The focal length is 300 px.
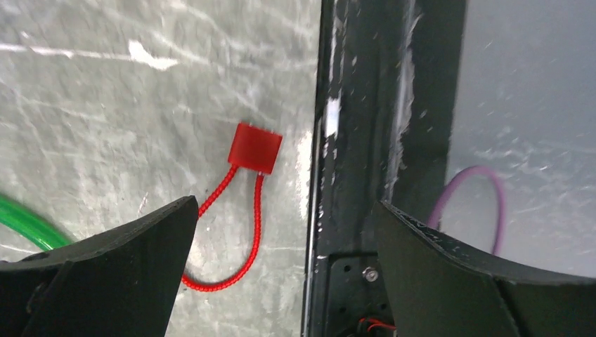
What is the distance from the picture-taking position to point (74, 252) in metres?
0.080

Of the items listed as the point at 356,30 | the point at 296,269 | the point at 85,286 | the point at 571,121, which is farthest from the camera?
the point at 571,121

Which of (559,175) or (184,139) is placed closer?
(184,139)

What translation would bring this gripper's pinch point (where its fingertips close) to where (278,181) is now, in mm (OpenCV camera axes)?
(-9, -9, 96)

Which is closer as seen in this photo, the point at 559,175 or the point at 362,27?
the point at 362,27

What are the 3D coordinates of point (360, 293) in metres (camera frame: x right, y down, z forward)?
(0.057, 0.111, 0.273)

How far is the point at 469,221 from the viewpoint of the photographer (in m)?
0.292

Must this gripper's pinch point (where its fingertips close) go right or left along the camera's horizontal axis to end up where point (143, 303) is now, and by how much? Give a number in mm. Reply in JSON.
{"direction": "left", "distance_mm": 45}

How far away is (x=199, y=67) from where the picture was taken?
217 millimetres

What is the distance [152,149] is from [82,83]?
61mm

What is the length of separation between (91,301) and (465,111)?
11.56 inches

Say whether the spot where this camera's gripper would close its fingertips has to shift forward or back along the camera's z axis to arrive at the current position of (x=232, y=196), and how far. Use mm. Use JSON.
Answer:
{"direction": "forward", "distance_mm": 89}

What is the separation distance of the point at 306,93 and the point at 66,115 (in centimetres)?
16.8

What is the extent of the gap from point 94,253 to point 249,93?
0.171m

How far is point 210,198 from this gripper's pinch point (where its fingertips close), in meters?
0.092

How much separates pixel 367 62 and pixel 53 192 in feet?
0.822

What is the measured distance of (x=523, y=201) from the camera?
0.304 metres

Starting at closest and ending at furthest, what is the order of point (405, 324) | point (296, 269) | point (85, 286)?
point (85, 286) → point (405, 324) → point (296, 269)

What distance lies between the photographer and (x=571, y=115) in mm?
301

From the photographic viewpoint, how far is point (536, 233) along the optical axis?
0.317 m

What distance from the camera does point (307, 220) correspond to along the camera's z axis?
257mm

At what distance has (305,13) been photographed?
228 millimetres

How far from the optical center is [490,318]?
60 millimetres

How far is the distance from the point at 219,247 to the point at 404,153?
6.82 inches

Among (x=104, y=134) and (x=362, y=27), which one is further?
(x=362, y=27)

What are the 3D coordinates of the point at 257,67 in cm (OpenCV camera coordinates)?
(-3.0, -7.7, 22.6)

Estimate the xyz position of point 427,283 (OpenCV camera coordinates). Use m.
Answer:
(0.038, 0.033, 0.088)
